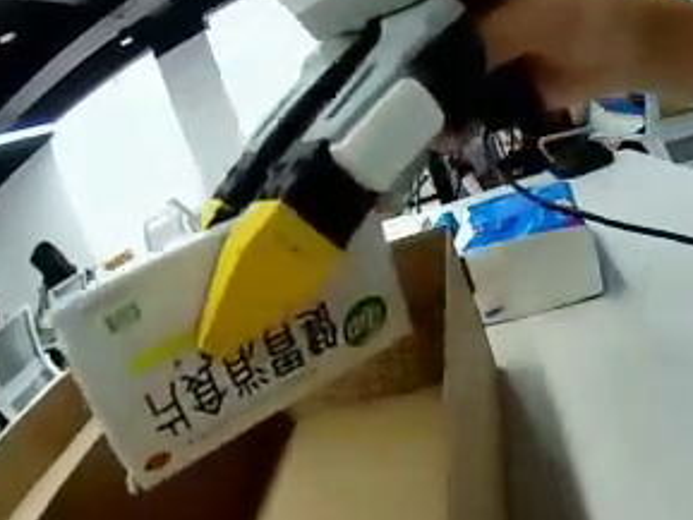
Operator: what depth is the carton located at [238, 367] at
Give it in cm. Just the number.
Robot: 15.5
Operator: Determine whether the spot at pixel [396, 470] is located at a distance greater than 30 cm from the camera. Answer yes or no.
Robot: no
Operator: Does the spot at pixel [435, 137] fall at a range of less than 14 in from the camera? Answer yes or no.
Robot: yes
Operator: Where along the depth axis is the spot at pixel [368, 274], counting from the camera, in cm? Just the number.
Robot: 17.4
